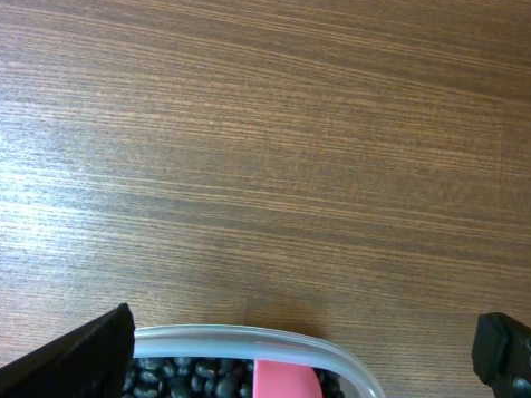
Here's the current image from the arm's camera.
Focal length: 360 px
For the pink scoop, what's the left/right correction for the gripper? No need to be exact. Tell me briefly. About 12 millimetres left.
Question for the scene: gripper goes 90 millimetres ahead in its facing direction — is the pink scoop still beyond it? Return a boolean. False
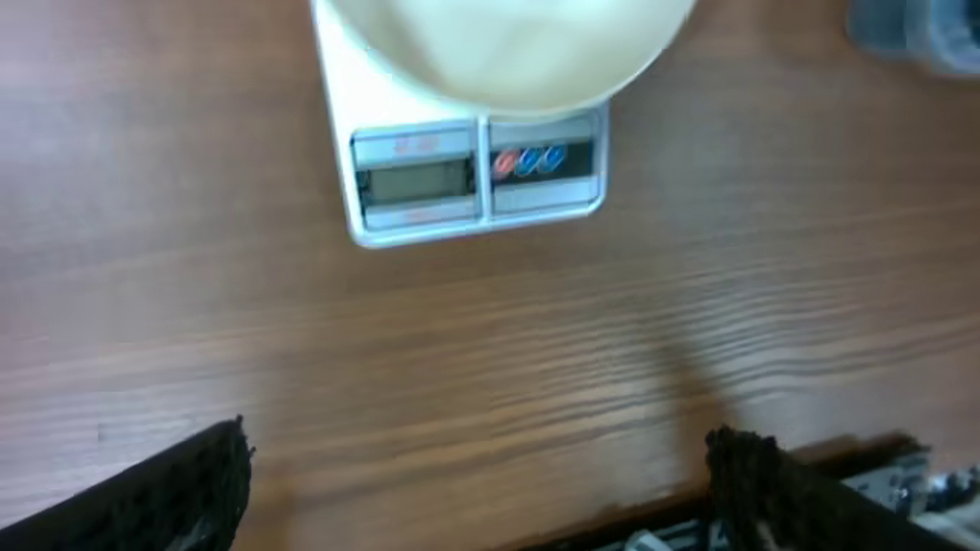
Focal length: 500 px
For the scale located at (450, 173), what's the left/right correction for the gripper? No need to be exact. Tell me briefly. About 22 millimetres left.
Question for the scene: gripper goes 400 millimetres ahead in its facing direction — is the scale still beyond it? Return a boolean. False
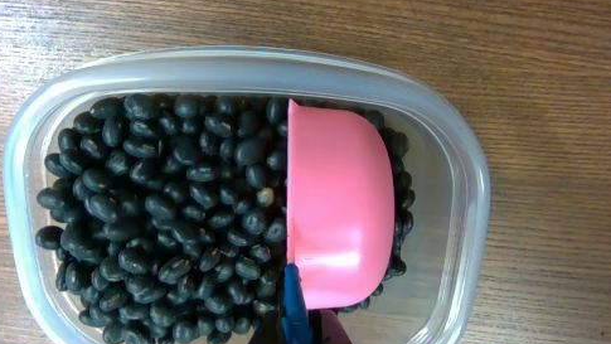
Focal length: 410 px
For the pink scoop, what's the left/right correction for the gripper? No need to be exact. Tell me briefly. About 11 millimetres right.
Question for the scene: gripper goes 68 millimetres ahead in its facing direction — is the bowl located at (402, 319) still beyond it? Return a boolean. True
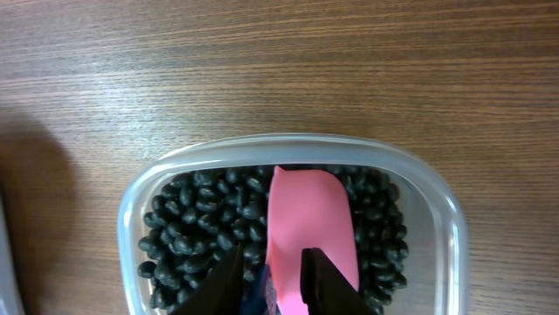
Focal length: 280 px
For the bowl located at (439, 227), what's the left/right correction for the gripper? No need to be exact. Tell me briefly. About 68 millimetres right.
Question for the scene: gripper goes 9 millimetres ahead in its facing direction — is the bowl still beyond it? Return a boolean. True
